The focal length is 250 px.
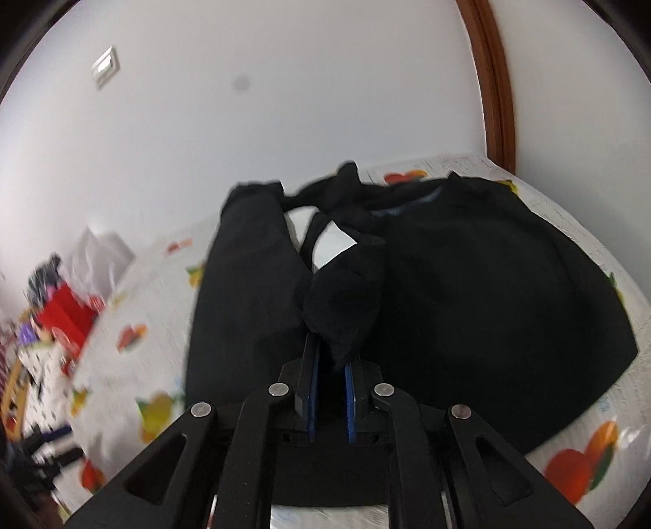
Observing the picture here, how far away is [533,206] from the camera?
0.908 ft

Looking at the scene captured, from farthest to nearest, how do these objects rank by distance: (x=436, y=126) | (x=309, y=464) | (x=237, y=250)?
(x=436, y=126) → (x=237, y=250) → (x=309, y=464)

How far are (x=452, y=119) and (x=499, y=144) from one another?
0.125 meters

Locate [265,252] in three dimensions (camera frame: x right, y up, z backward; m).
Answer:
(-0.058, 0.022, -0.217)

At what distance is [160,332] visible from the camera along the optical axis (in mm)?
299

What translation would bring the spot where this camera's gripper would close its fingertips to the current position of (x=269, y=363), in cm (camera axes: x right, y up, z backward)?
(-3.7, -1.4, -1.1)

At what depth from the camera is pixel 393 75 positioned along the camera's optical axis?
14.16 inches

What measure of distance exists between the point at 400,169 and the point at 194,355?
18.89 inches

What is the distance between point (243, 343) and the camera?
0.156 metres

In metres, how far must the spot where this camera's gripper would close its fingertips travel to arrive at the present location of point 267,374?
0.043

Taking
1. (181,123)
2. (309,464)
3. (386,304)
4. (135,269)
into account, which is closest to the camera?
(309,464)

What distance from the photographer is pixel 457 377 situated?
0.408 feet

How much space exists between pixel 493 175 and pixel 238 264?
18.85 inches

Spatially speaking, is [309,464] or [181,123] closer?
[309,464]

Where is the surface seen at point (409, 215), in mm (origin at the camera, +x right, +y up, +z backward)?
(92, 72, -280)

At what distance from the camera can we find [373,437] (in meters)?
0.064

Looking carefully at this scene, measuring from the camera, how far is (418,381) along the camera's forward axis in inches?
4.99

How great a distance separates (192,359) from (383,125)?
0.503 m

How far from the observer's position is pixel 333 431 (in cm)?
10.9

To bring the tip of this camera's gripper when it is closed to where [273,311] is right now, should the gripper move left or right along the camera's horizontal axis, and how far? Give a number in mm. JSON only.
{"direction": "left", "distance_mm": 40}

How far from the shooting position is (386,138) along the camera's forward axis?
0.451m

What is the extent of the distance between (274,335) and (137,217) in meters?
0.617

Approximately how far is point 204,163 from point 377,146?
0.367 meters

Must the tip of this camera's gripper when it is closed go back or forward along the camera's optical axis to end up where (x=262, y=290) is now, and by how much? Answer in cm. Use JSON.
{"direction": "forward", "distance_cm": 5.6}

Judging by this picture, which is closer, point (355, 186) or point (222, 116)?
point (355, 186)

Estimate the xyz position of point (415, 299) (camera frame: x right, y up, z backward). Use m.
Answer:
(0.061, -0.016, -0.174)

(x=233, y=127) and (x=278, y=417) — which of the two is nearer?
(x=278, y=417)
